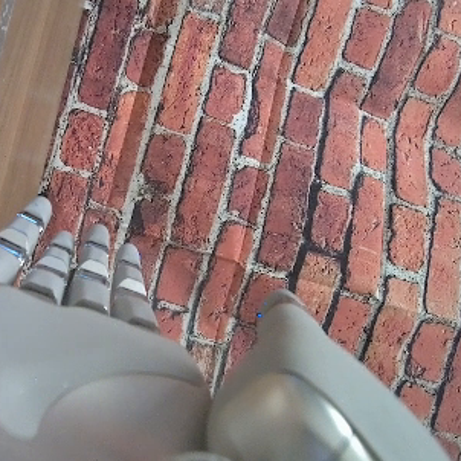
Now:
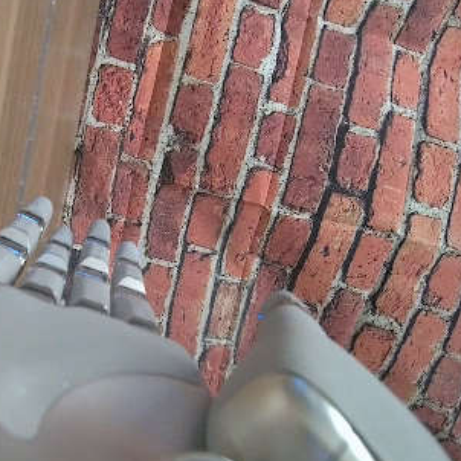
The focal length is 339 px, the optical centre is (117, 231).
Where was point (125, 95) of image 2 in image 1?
[96, 141]
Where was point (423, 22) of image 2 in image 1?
[385, 91]
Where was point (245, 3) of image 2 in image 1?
[216, 62]
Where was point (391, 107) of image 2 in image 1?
[361, 169]
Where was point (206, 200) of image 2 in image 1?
[178, 254]
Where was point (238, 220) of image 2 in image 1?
[212, 276]
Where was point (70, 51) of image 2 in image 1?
[33, 89]
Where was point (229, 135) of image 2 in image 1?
[202, 187]
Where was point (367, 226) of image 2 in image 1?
[344, 288]
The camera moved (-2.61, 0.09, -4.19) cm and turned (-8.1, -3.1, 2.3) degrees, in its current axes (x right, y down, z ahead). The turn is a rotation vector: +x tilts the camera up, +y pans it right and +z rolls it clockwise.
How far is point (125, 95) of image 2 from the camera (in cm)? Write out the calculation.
Match in image 1: (96, 141)
Lens distortion: small, but non-square pixels can throw off triangulation
Depth ~ 55.3 cm
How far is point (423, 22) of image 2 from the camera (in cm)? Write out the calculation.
Match in image 1: (385, 91)
Lens distortion: small, but non-square pixels can throw off triangulation
Depth ~ 55.3 cm
